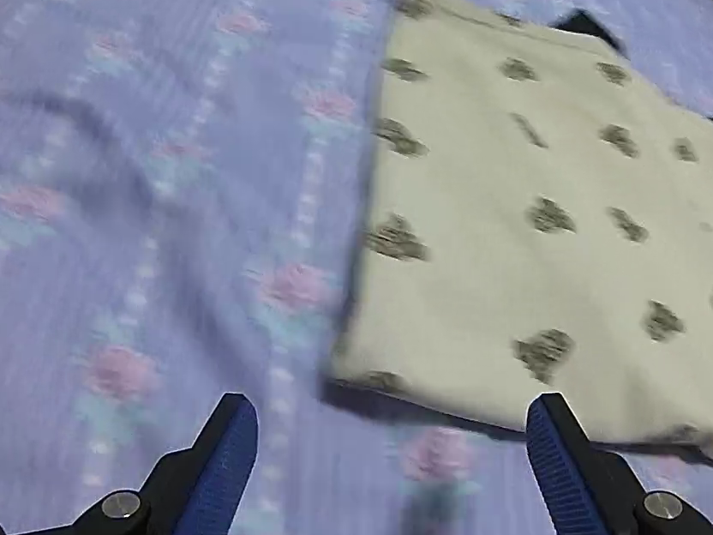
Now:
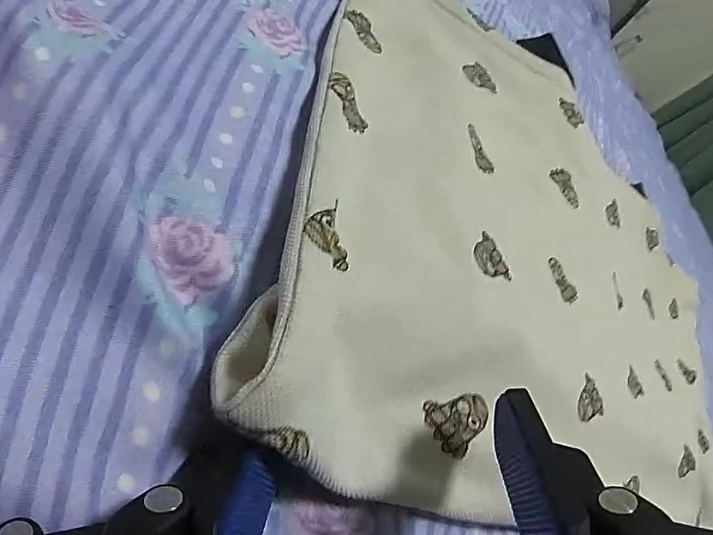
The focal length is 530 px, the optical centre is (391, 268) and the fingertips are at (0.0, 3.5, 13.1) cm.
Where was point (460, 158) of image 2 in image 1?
[510, 143]
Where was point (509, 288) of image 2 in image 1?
[575, 239]
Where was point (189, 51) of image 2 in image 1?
[269, 146]
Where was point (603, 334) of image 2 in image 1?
[681, 262]
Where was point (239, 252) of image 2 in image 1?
[331, 276]
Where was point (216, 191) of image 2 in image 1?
[308, 239]
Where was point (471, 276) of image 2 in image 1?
[536, 236]
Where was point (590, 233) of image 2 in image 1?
[657, 175]
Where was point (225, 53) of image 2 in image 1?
[296, 139]
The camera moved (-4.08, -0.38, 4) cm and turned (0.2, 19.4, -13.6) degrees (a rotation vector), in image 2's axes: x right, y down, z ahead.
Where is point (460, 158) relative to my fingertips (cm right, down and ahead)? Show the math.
In image 1: (510, 143)
Lens distortion: small
Without the rotation = (510, 143) rotated by (-0.2, -19.4, 13.6) degrees = (355, 158)
Disparity in x = 355 - 460 = -105 px
Pixels from centre = 355 - 391 = -36 px
Depth = (focal length * move right - pixels from centre * move ahead) / disparity = (530 * (-4.08) - (-36) * 4) / (-105) = (-2162.4 - (-144)) / (-105) = -2018.4 / (-105) = 19.2 cm
Right of the camera ≈ 2.6 cm
Down from the camera ≈ -4.1 cm
From the fingertips = (right, down, depth) - fingertips = (2.6, -4.1, 19.2) - (0.0, 3.5, 13.1) = (2.6, -7.6, 6.1) cm
Between the fingers? no
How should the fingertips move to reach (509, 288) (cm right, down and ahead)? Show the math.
In image 1: (575, 239)
Lens distortion: small
Without the rotation = (575, 239) rotated by (-0.2, -19.4, 13.6) degrees = (392, 263)
Disparity in x = 392 - 509 = -117 px
Pixels from centre = 392 - 391 = 1 px
Depth = (focal length * move right - pixels from centre * move ahead) / disparity = (530 * (-4.08) - 1 * 4) / (-117) = (-2162.4 - 4) / (-117) = -2166.4 / (-117) = 18.5 cm
Right of the camera = (x - centre x) * depth / focal length = (509 - 391) * 18.5 / 530 = 4.1 cm
Down from the camera = (y - centre y) * depth / focal length = (288 - 268) * 18.5 / 530 = 0.7 cm
From the fingertips = (right, down, depth) - fingertips = (4.1, 0.7, 18.5) - (0.0, 3.5, 13.1) = (4.1, -2.8, 5.4) cm
Between the fingers? no
